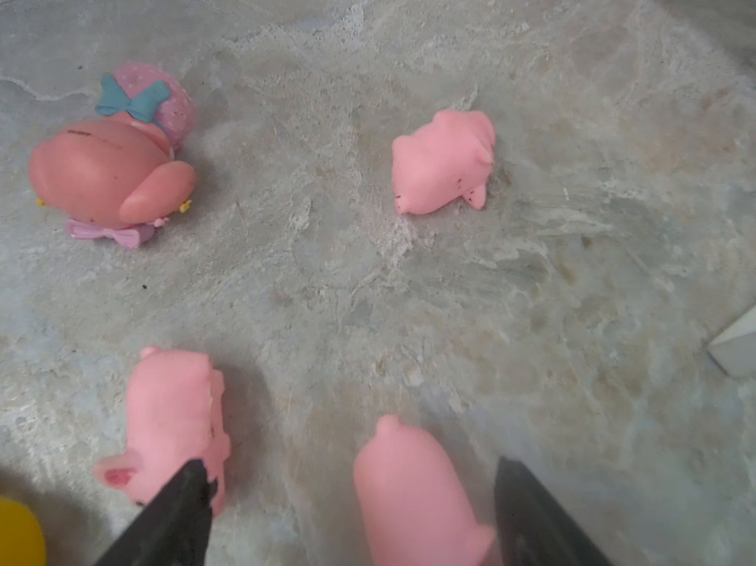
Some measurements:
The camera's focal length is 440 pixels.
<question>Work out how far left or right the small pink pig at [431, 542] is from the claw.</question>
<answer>Right 1.9 cm</answer>
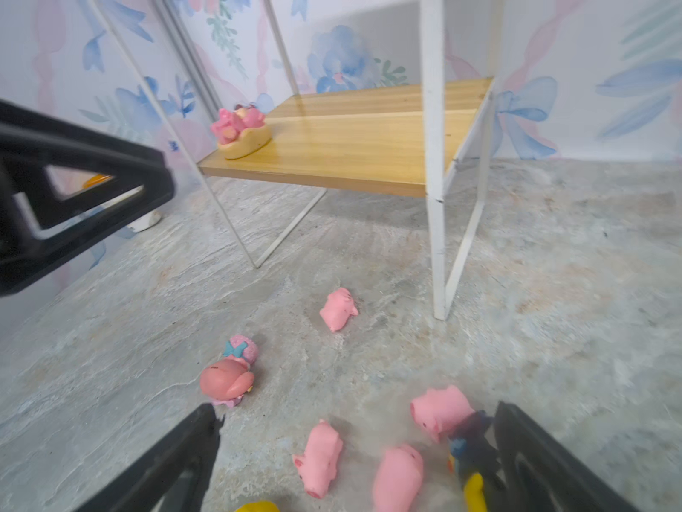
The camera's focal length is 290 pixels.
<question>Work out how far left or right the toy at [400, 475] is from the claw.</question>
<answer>Right 2.7 cm</answer>
